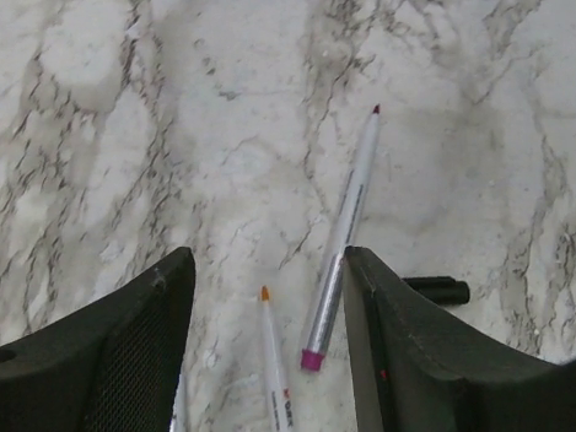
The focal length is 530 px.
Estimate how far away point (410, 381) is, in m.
0.072
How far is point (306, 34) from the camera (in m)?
0.294
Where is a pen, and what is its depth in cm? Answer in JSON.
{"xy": [327, 296], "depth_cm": 23.6}
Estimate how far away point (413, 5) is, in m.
0.304
